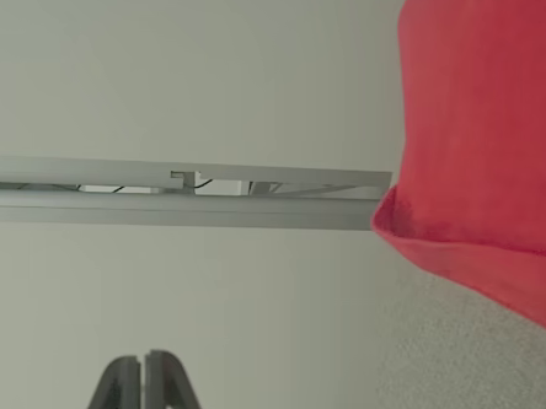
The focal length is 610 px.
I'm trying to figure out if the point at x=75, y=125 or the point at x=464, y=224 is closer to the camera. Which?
point at x=464, y=224

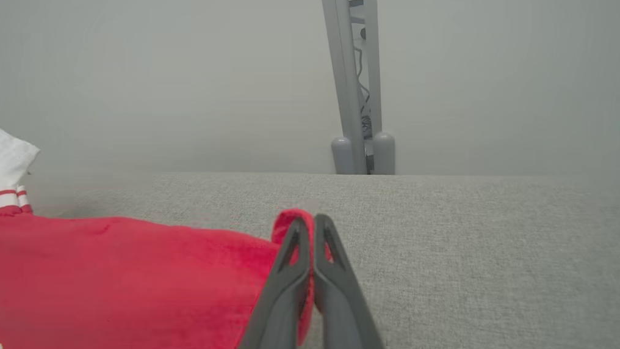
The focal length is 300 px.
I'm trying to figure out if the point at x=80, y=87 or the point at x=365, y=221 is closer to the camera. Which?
point at x=365, y=221

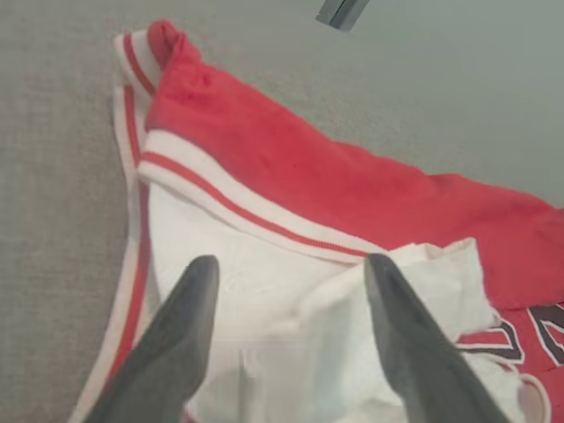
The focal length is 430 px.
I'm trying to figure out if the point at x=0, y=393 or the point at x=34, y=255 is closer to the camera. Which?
point at x=0, y=393

